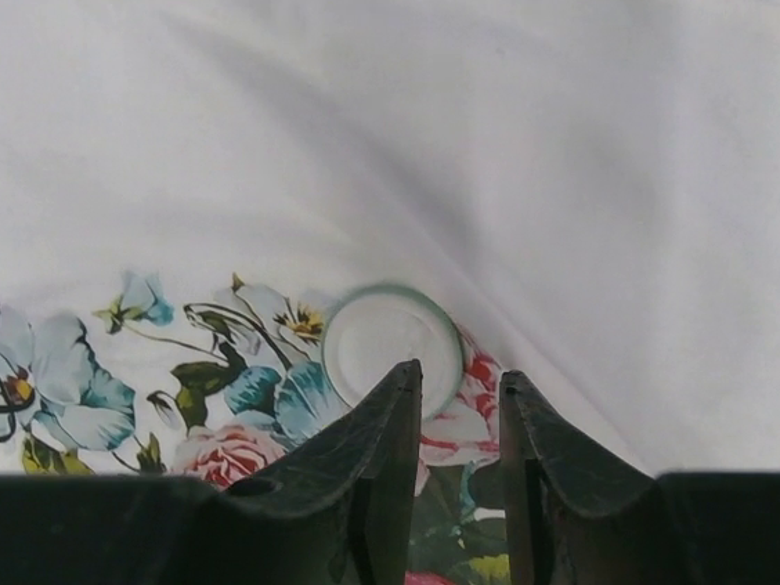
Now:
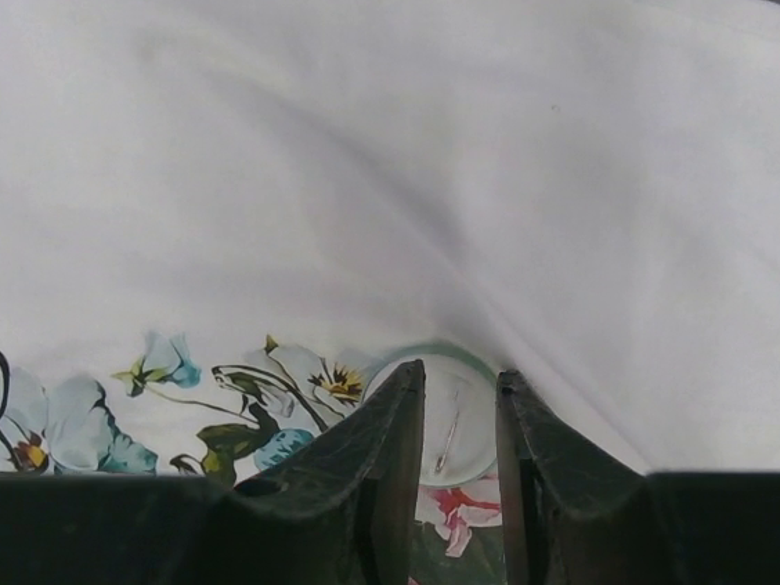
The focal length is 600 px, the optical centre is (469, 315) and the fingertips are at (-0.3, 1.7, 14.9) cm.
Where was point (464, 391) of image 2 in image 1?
[420, 331]
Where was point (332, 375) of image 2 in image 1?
[296, 315]
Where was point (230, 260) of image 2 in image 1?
[200, 202]
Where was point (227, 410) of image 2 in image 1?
[199, 348]
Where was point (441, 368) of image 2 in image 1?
[399, 309]
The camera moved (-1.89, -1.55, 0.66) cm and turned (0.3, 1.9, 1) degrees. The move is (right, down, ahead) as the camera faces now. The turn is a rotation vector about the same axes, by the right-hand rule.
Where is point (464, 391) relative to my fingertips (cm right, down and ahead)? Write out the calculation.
In image 1: (420, 331)
Lens distortion: small
Corrected for the turn = (420, 331) rotated by (-0.3, -1.9, -1) degrees = (400, 335)
Shift in x = 400 - 464 = -64 px
Pixels from centre = 400 - 469 = -69 px
Depth = (focal length * move right - pixels from centre * move ahead) / shift = (600 * (-1.89) - (-69) * 0.66) / (-64) = (-1134 - (-45.54)) / (-64) = -1088.46 / (-64) = 17.0 cm
Right of the camera = (x - centre x) * depth / focal length = (464 - 469) * 17.0 / 600 = -0.1 cm
Down from the camera = (y - centre y) * depth / focal length = (391 - 315) * 17.0 / 600 = 2.2 cm
Offset = (right, down, depth) - fingertips = (-0.1, 2.2, 17.0) - (-0.3, 1.7, 14.9) = (0.2, 0.5, 2.1) cm
Between the fingers? maybe
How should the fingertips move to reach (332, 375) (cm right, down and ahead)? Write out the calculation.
In image 1: (296, 315)
Lens distortion: small
Corrected for the turn = (296, 315) rotated by (-0.3, -1.9, -1) degrees = (274, 321)
Shift in x = 274 - 332 = -58 px
Pixels from centre = 274 - 469 = -195 px
Depth = (focal length * move right - pixels from centre * move ahead) / shift = (600 * (-1.89) - (-195) * 0.66) / (-58) = (-1134 - (-128.7)) / (-58) = -1005.3 / (-58) = 17.3 cm
Right of the camera = (x - centre x) * depth / focal length = (332 - 469) * 17.3 / 600 = -4.0 cm
Down from the camera = (y - centre y) * depth / focal length = (375 - 315) * 17.3 / 600 = 1.7 cm
Offset = (right, down, depth) - fingertips = (-4.0, 1.7, 17.3) - (-0.3, 1.7, 14.9) = (-3.7, 0.0, 2.4) cm
Between the fingers? maybe
